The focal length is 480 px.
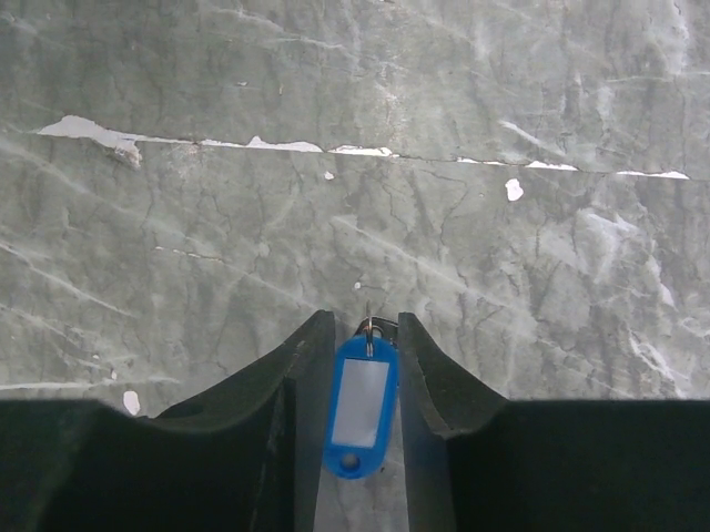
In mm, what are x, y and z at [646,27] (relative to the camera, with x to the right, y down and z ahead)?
(98, -80, 155)

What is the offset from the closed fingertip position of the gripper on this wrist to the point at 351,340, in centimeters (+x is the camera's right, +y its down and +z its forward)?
(-0.4, 0.6, 0.7)

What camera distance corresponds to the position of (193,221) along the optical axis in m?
0.156

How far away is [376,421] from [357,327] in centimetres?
3.1

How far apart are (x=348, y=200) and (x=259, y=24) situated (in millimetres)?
62

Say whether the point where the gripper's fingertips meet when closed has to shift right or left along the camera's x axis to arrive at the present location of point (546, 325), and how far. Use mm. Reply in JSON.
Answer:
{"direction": "right", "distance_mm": 63}

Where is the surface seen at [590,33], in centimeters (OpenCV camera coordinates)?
(7.9, -7.7, 15.5)

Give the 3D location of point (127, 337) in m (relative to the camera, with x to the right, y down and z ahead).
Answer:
(-0.073, 0.023, 0.158)

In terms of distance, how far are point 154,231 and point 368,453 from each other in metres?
0.099

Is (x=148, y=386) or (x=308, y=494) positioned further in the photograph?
(x=148, y=386)

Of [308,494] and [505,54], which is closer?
[308,494]

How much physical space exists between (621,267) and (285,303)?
11.5 cm

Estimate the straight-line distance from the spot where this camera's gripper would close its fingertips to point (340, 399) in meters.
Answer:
0.027

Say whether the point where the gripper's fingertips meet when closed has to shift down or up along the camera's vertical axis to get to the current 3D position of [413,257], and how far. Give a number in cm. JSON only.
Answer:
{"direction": "up", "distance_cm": 2.1}

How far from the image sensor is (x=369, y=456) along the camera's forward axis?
15.6 centimetres

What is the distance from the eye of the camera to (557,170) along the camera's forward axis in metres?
0.157

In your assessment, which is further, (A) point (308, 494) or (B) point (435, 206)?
(B) point (435, 206)

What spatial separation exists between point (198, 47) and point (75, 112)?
43mm

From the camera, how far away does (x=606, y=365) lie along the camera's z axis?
0.532 ft

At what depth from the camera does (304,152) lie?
0.509 ft

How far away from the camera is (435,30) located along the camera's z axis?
0.154 metres

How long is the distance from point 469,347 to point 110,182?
5.02 inches

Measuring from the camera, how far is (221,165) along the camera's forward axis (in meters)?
0.155

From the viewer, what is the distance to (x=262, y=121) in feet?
0.506

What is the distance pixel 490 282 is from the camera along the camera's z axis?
159 millimetres
